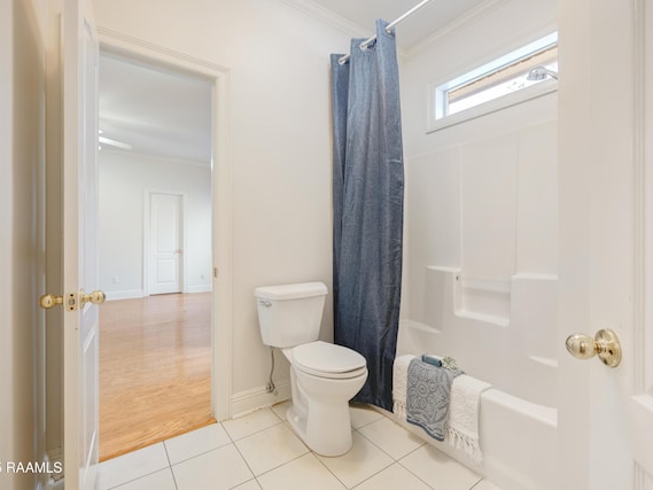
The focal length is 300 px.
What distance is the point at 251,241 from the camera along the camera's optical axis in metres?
1.83

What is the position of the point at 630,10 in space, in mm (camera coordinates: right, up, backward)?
(473, 364, -460)

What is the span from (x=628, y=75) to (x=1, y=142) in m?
1.39

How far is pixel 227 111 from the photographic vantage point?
5.67ft

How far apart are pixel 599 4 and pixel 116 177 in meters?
6.13

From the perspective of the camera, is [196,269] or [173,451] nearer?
[173,451]

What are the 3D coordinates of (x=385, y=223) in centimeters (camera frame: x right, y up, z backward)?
(35, 13, -176)

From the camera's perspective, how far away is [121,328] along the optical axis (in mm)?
3455

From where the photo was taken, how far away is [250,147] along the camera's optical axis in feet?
5.97

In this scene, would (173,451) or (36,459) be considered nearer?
(36,459)

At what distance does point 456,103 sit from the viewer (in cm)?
224

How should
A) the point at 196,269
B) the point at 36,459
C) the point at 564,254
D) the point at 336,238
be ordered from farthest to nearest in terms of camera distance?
the point at 196,269 → the point at 336,238 → the point at 36,459 → the point at 564,254

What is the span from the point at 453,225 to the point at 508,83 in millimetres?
977

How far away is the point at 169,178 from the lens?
5615mm

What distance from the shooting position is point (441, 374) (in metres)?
1.43

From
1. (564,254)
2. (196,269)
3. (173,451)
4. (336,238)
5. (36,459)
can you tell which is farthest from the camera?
(196,269)

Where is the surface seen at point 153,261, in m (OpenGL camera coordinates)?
(-3.21, -0.29, -5.50)

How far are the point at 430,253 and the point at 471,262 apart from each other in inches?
11.9

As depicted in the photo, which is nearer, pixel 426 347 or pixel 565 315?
pixel 565 315

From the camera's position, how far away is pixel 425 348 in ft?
7.05

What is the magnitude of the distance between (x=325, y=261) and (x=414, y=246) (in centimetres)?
73

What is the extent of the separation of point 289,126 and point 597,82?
1.69m

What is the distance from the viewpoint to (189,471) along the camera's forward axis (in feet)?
4.41
